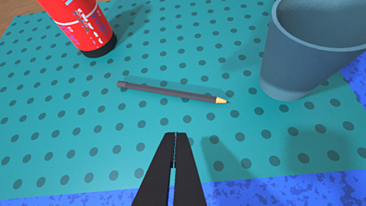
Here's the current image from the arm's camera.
Q: Is the cup @ (304, 60) at a shallower depth than pixel (52, 166)? Write 1 for yes and 0 for no.
A: 1
Q: By how much does the camera's distance to pixel (256, 26) exceed its distance to the pencil @ (171, 92)?
A: 0.045m
Q: distance the pencil @ (171, 92) and pixel (52, 166)
A: 0.148m
Q: Seen from the camera, which is farther off, pixel (119, 25) or pixel (236, 107)?
A: pixel (119, 25)
